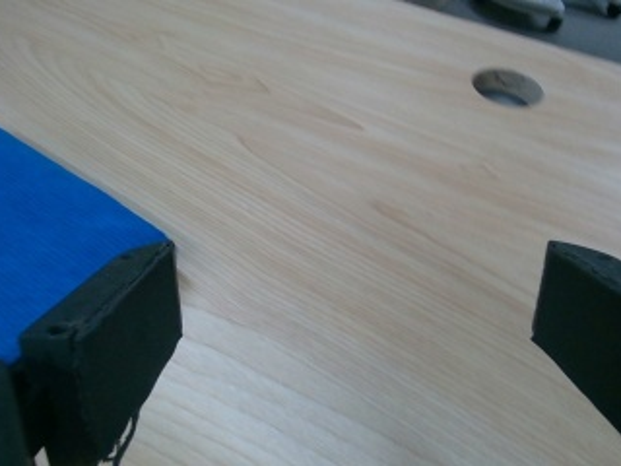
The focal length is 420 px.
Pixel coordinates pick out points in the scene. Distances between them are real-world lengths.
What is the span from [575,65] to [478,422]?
11.69 inches

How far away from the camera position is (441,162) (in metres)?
0.24

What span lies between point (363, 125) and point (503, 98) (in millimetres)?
108

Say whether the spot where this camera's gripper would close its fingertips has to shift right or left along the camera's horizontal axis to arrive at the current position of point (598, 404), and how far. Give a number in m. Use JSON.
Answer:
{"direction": "right", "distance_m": 0.042}

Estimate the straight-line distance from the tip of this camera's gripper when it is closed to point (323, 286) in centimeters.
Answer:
7.9

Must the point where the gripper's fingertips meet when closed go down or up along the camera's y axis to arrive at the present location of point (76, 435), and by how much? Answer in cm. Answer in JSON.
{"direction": "down", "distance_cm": 2.3}

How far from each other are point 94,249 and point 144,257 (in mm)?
100

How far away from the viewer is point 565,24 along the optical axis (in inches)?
64.65

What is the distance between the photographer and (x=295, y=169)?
237 mm

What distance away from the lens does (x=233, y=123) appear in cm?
26.3

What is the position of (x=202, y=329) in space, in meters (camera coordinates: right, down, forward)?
(-0.044, 0.040, 0.175)

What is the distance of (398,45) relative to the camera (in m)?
0.33

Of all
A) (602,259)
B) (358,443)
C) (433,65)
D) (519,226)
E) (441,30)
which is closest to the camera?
(602,259)

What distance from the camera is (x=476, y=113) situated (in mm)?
275

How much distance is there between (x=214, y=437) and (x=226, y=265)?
0.07 meters

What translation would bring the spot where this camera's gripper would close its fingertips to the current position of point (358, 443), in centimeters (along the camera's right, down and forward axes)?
(0.5, 6.8, 3.6)

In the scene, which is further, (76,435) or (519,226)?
(519,226)

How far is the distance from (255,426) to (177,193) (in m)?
0.13

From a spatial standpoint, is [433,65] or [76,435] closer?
[76,435]

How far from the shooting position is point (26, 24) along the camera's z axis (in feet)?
1.11

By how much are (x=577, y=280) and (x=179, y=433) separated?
13.5cm

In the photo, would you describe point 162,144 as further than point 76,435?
Yes

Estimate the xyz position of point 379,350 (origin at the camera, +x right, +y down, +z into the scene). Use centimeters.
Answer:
(2.8, 4.8, 17.1)

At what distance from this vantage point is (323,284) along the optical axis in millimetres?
190

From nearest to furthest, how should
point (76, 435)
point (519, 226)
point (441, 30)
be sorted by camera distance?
point (76, 435), point (519, 226), point (441, 30)

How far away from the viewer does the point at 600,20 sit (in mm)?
1666

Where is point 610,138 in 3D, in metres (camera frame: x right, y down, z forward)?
(0.192, -0.060, 0.263)
